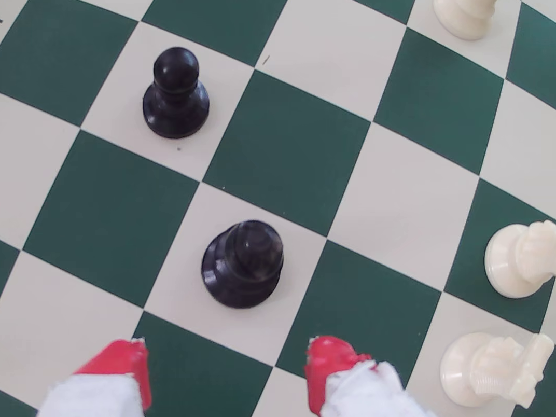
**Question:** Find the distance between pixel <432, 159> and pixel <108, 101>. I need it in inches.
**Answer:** Roughly 3.7in.

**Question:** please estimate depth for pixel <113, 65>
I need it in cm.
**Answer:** About 17.3cm from the camera.

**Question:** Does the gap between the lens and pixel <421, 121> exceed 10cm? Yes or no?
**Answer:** yes

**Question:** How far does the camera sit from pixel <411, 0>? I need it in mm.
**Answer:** Close to 194mm.

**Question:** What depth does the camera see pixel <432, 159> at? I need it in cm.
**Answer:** Approximately 18.3cm.

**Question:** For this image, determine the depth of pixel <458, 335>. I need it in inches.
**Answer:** Roughly 6.8in from the viewpoint.

